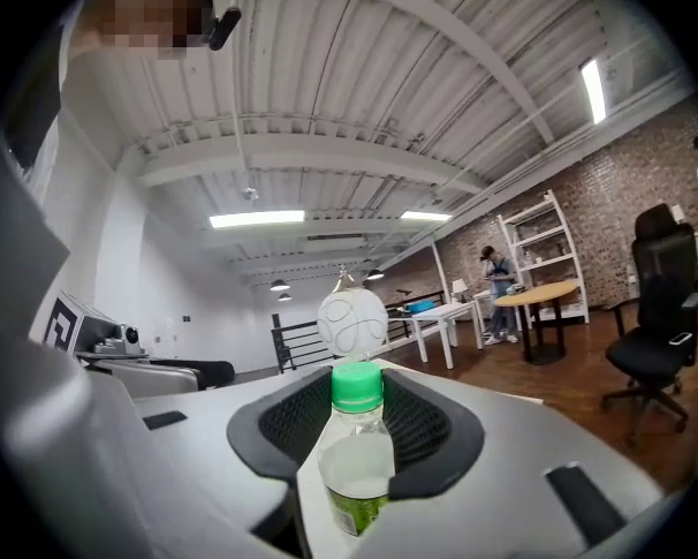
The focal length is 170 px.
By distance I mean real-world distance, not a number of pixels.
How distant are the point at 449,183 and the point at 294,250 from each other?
3.785 meters

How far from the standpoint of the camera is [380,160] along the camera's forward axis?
1746 mm

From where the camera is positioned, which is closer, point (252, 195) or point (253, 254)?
point (252, 195)

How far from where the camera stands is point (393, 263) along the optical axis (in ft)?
18.943

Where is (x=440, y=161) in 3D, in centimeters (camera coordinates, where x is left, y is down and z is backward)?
(-141.0, -184.0, -218.3)

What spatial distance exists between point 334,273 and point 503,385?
5.050m

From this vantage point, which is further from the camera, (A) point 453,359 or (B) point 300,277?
(B) point 300,277

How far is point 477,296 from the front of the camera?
2855 millimetres

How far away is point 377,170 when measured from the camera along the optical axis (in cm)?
186.5

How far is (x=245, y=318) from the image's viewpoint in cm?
459.1

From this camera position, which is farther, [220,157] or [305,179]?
[305,179]

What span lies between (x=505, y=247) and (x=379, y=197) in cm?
273.2

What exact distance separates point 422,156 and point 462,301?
2240 mm

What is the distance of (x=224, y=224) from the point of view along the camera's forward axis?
1796mm

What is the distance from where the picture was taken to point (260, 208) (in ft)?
8.418

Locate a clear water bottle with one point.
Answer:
(355, 460)

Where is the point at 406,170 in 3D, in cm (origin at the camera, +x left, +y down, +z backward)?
(-71.4, -139.7, -191.6)

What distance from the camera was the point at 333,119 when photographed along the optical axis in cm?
141.3
